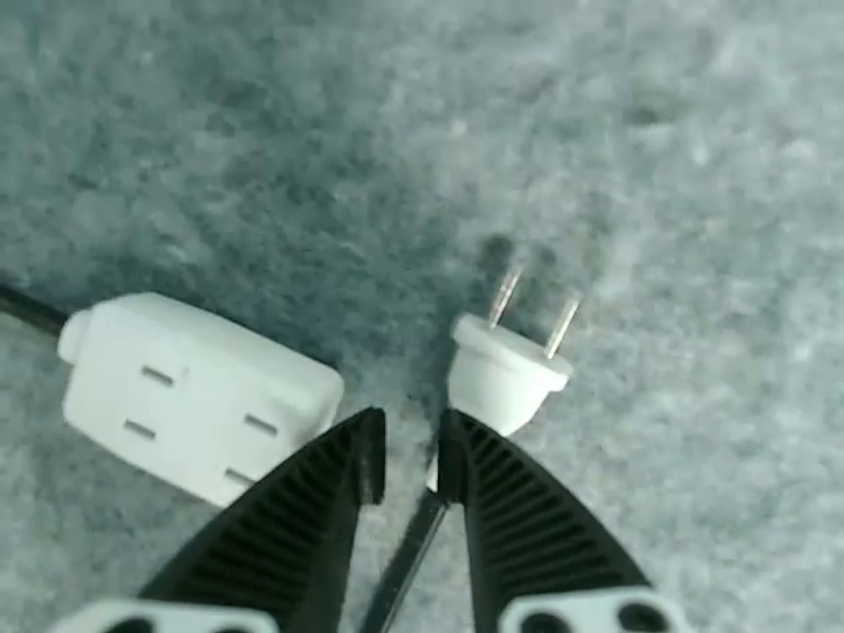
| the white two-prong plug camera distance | 11.5 centimetres. |
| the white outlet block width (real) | 3.2 centimetres. |
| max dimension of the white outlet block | 5.2 centimetres. |
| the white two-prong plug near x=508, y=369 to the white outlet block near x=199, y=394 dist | 5.8 centimetres. |
